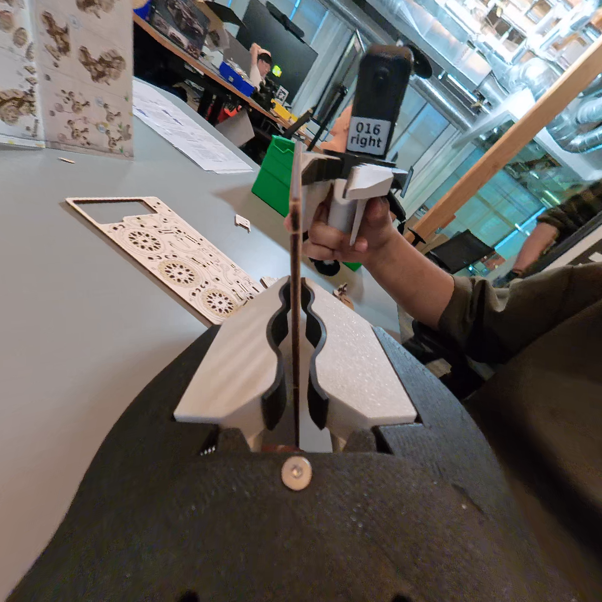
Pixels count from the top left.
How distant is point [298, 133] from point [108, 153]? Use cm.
about 426.1 cm

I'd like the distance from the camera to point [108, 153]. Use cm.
about 27.3 cm

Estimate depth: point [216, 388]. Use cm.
about 7.2 cm

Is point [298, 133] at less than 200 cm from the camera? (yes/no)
no

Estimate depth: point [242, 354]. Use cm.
about 8.2 cm

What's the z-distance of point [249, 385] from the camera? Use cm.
about 7.2 cm

